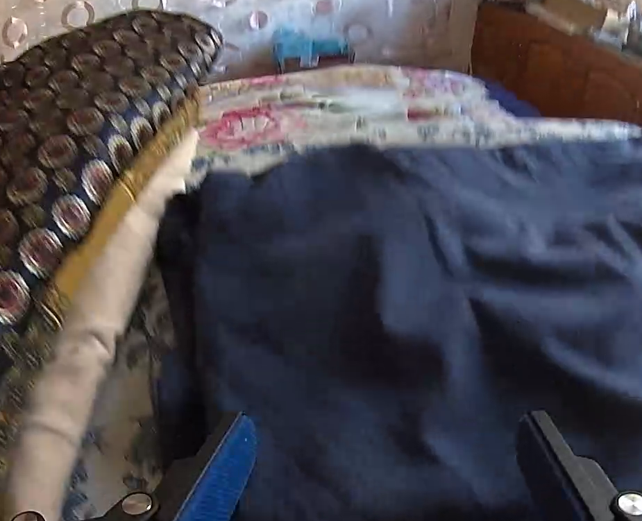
How far is the spot at [345, 167] from where the picture was taken?
About 8.7 in from the camera.
Where along the depth axis is the navy garment at [463, 295], counting from the camera?
Depth: 6.4 in.
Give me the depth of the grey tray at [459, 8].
I don't see the grey tray anywhere in the frame.
Is it the spot at [348, 28] or the spot at [386, 234] that's farther from the camera?
the spot at [348, 28]
